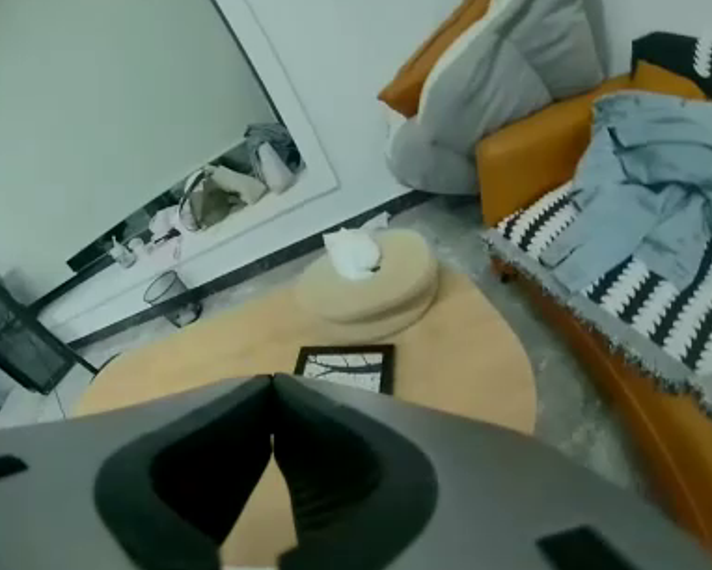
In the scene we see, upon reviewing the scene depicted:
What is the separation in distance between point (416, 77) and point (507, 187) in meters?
0.321

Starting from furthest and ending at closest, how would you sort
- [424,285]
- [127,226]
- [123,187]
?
[127,226] → [123,187] → [424,285]

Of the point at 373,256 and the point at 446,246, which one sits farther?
the point at 446,246

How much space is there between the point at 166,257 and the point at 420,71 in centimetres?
136.4

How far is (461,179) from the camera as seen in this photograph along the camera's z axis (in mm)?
740

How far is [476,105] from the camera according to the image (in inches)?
20.09

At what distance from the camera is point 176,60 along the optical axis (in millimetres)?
834

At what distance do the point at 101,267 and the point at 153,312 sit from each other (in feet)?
1.718

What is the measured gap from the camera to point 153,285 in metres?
1.277

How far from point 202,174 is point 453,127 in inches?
44.35

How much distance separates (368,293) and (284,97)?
94.0 centimetres

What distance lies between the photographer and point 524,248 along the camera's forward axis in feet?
1.958

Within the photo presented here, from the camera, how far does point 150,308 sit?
1.401 meters

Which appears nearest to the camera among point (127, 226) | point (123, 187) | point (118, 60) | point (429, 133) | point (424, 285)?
point (424, 285)

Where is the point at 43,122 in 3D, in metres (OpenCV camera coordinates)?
(-1.564, -0.815, 0.709)

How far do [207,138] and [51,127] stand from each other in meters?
0.911

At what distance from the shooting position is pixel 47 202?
38.17 inches

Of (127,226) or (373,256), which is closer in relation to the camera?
(373,256)

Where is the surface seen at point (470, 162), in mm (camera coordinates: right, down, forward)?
(301, -294, 678)

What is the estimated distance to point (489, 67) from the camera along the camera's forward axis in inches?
17.69

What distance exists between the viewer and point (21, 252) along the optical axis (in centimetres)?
107.8

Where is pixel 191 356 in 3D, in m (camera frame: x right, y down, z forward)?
(-0.341, 0.166, 0.531)
